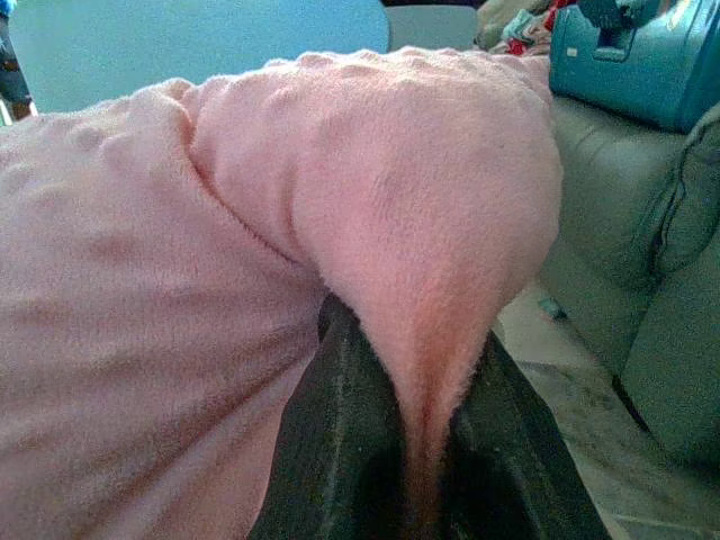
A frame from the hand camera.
### Am I right that pixel (12, 269) is closer to the camera than pixel (392, 226), or not? Answer in JSON.
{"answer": false}

### Which has the larger distance to the camera, pixel (422, 392) or pixel (38, 375)? Answer in JSON.
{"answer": "pixel (38, 375)"}

### What distance is pixel (343, 115) from the camera at, in metres? Answer in JSON.
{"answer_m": 0.083}

### If I drew a straight line from pixel (392, 226) to pixel (498, 164), how long would it be, in metres? Answer in JSON.
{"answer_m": 0.022}

### Estimate depth: pixel (590, 44). Measure in metres. Answer in JSON.
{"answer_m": 0.927}

